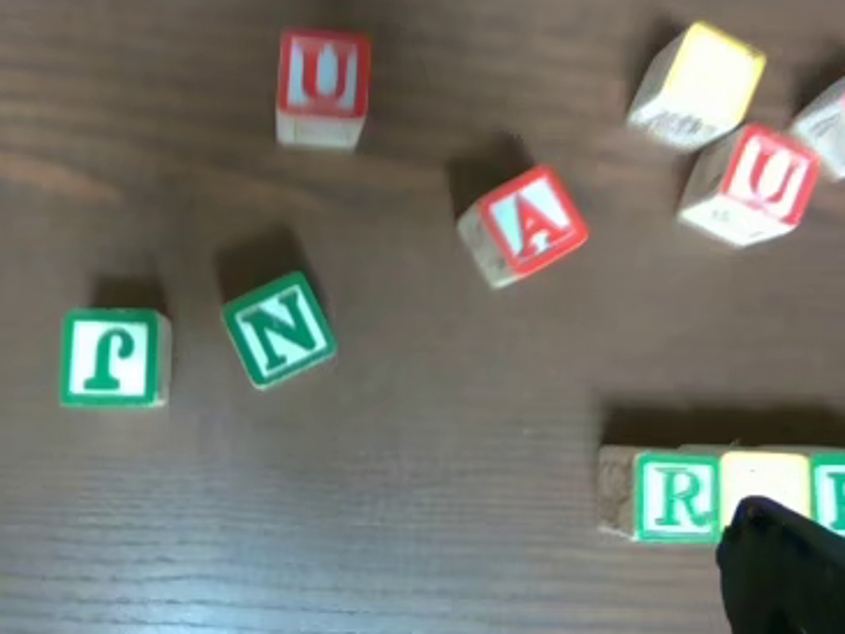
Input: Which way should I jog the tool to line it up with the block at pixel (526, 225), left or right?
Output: right
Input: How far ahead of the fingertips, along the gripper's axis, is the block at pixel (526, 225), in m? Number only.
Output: 0.164
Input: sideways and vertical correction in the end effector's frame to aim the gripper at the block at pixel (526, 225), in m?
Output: right: 0.062 and down: 0.024
